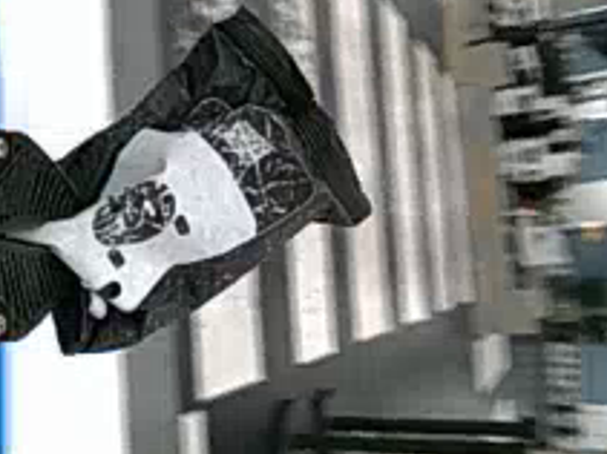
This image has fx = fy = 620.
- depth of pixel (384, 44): 419 cm
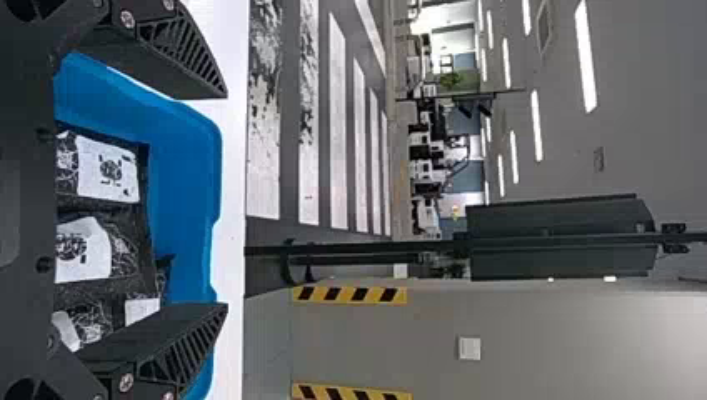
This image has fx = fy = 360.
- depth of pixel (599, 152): 388 cm
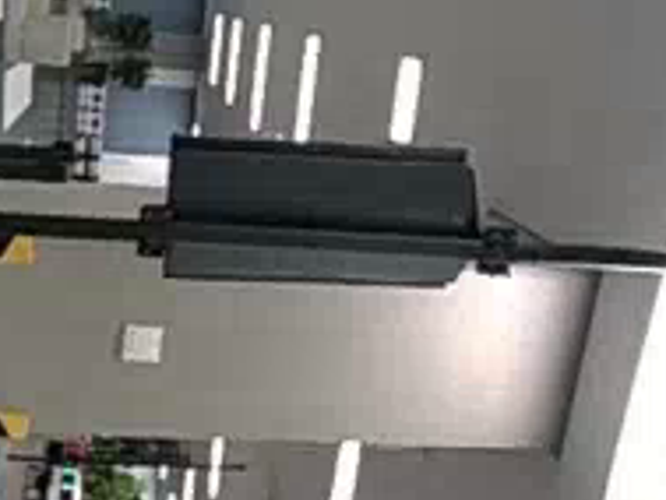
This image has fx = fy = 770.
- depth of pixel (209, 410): 259 cm
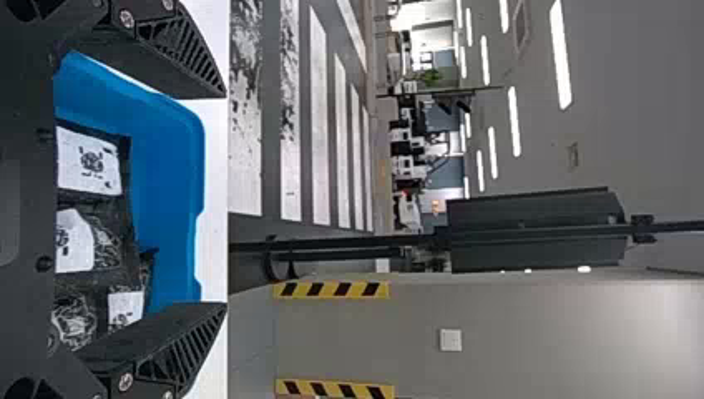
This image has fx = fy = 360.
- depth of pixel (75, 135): 33 cm
